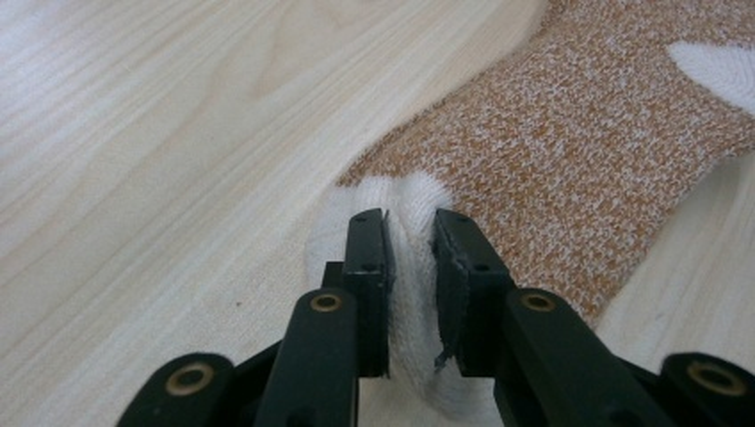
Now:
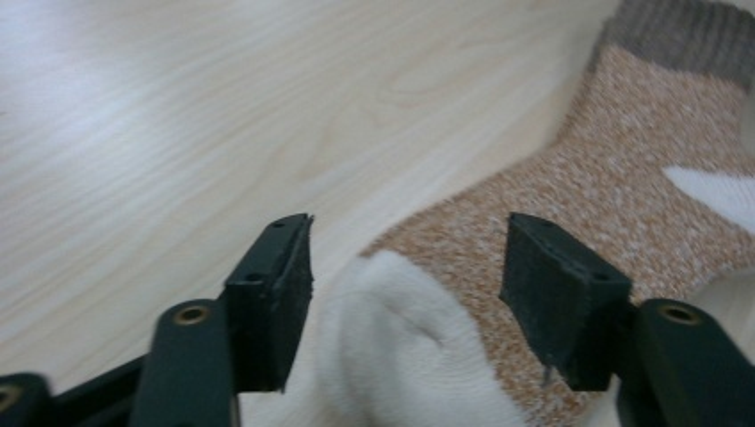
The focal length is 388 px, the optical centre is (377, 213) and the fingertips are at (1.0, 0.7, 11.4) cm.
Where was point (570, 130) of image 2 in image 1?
[558, 16]
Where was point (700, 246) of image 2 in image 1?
[702, 133]
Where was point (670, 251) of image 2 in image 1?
[673, 140]
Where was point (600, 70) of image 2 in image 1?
out of view
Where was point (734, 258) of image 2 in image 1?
[736, 143]
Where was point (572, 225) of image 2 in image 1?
[577, 107]
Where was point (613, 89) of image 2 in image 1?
out of view
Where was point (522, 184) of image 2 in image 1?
[513, 74]
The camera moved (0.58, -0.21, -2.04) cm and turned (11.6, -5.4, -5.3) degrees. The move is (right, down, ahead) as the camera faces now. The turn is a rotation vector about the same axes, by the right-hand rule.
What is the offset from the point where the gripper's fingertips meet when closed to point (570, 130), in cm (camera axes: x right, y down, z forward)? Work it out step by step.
Match in image 1: (558, 16)
Lens distortion: small
With the camera's turn undone = (558, 16) rotated by (-11.6, 5.4, 5.3) degrees = (603, 118)
Parallax in x = 603 − 570 = 33 px
Pixels from centre = 603 − 377 = 226 px
Depth = (focal length × move right − pixels from centre × move ahead) ÷ parallax = (388 × 0.58 − 226 × (-2.04)) ÷ 33 = (225.04 − (-461.04)) ÷ 33 = 686.08 ÷ 33 = 20.8 cm
Right of the camera = (x − centre x) × depth ÷ focal length = (570 − 377) × 20.8 ÷ 388 = 10.3 cm
Down from the camera = (y − centre y) × depth ÷ focal length = (130 − 213) × 20.8 ÷ 388 = -4.4 cm
Offset = (right, down, depth) − fingertips = (10.3, -4.4, 20.8) − (1.0, 0.7, 11.4) = (9.3, -5.1, 9.4) cm
Between the fingers? no
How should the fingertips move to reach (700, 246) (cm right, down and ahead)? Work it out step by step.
Match in image 1: (702, 133)
Lens distortion: small
With the camera's turn undone = (702, 133) rotated by (-11.6, 5.4, 5.3) degrees = (767, 243)
Parallax in x = 767 − 700 = 67 px
Pixels from centre = 767 − 377 = 390 px
Depth = (focal length × move right − pixels from centre × move ahead) ÷ parallax = (388 × 0.58 − 390 × (-2.04)) ÷ 67 = (225.04 − (-795.6)) ÷ 67 = 1020.64 ÷ 67 = 15.2 cm
Right of the camera = (x − centre x) × depth ÷ focal length = (700 − 377) × 15.2 ÷ 388 = 12.7 cm
Down from the camera = (y − centre y) × depth ÷ focal length = (246 − 213) × 15.2 ÷ 388 = 1.3 cm
Offset = (right, down, depth) − fingertips = (12.7, 1.3, 15.2) − (1.0, 0.7, 11.4) = (11.7, 0.6, 3.8) cm
Between the fingers? no
